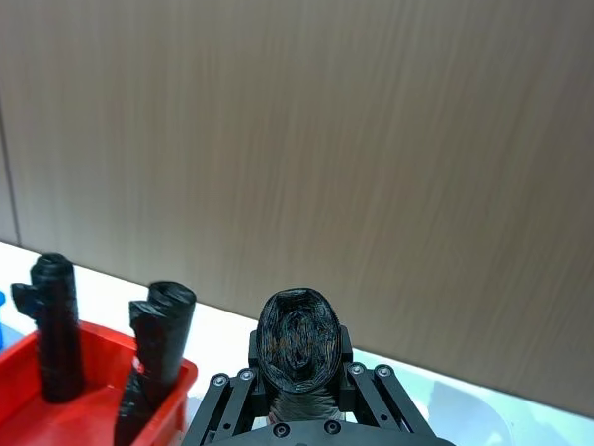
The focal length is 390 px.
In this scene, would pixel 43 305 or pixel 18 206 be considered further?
pixel 18 206

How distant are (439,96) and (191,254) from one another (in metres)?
0.389

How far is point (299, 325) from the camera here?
0.140 metres

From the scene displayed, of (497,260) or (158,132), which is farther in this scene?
(158,132)

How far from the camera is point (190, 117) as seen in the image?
0.492 m

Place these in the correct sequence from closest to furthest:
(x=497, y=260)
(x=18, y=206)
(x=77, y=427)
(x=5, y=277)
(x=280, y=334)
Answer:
1. (x=280, y=334)
2. (x=77, y=427)
3. (x=497, y=260)
4. (x=5, y=277)
5. (x=18, y=206)

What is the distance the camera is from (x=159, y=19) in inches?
17.98

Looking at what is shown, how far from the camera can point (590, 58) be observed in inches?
14.57

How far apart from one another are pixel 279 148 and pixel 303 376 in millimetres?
378

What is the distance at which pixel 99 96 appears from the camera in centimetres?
51.4

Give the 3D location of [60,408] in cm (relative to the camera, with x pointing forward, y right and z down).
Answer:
(39.2, -24.2, 19.1)

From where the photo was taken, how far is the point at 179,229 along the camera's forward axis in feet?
1.837

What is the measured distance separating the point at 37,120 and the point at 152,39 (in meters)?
0.231

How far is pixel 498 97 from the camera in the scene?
0.401 meters

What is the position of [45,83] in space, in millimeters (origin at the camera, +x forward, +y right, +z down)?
(526, -348, -193)

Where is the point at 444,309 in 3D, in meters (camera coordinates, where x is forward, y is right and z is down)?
(0.502, 0.189, 0.110)

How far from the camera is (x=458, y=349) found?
1.702 ft

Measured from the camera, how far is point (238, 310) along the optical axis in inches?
23.09

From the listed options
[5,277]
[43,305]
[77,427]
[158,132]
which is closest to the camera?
[43,305]

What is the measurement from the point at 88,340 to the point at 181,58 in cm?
34.1

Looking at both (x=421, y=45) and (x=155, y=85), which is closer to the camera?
(x=421, y=45)

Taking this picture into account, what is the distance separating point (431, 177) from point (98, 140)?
448 millimetres

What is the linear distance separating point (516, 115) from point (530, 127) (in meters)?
0.019
